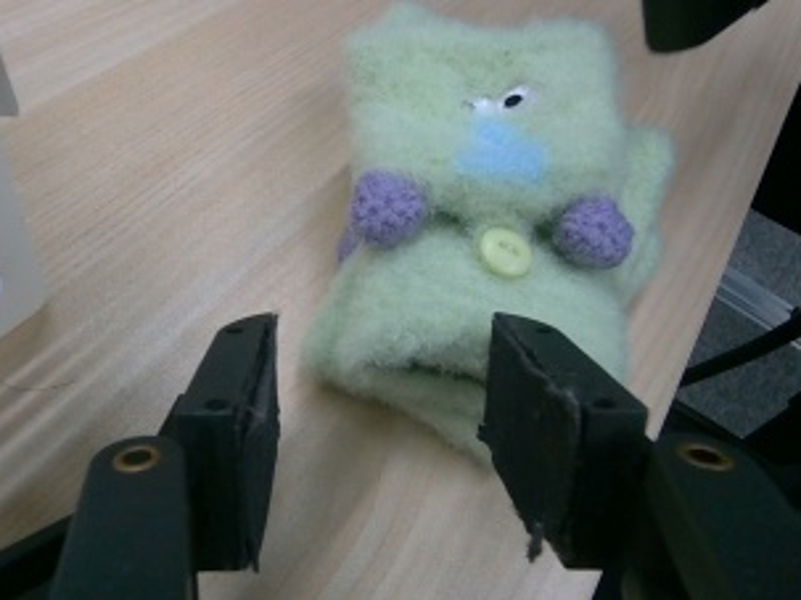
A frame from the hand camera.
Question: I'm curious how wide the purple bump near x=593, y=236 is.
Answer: 1.5 cm

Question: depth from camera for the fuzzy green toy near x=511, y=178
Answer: 12.6 cm

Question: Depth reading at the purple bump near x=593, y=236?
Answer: 12.2 cm

